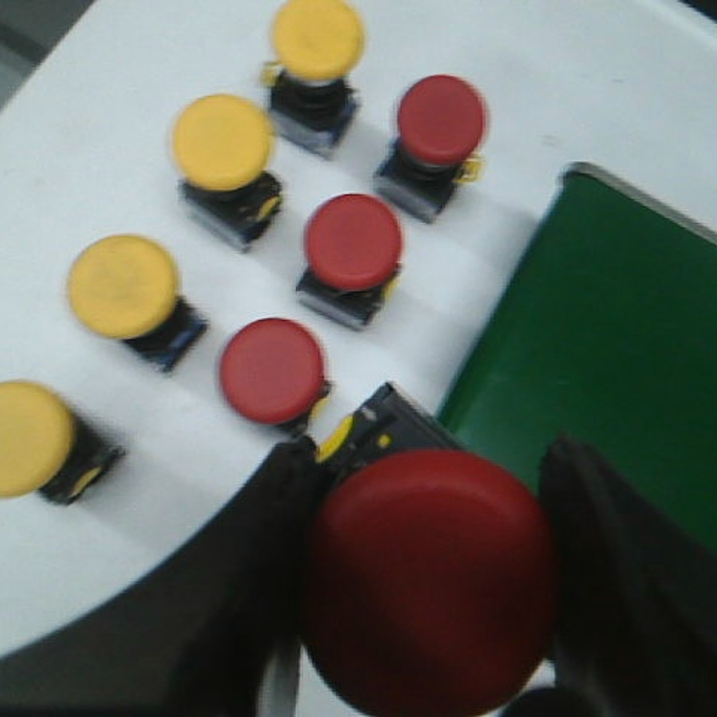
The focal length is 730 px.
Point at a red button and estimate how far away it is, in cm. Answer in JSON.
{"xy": [354, 235], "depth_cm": 27.7}
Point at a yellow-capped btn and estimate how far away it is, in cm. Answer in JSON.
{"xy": [224, 138], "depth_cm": 27.8}
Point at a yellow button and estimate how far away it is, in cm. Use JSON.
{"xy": [12, 433], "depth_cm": 24.4}
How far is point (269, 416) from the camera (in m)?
0.259
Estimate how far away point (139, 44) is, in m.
0.361
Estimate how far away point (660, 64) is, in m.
0.403
